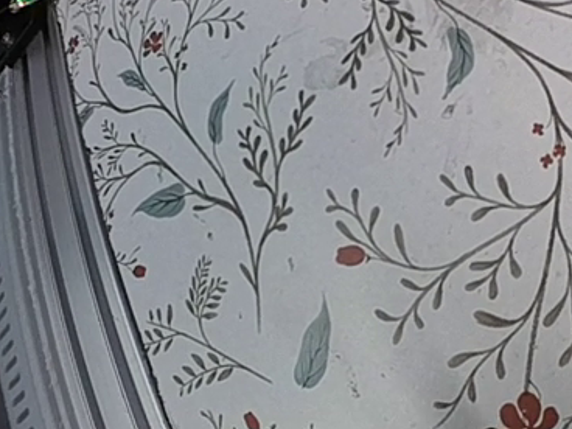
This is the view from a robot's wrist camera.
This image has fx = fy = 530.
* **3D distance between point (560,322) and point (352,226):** 74 millimeters.
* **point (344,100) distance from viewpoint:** 188 millimeters.
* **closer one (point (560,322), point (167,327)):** Point (560,322).
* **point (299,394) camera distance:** 172 millimeters.
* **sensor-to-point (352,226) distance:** 175 millimeters.
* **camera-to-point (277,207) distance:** 194 millimeters.
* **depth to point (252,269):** 195 millimeters.
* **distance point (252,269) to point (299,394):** 49 millimeters.
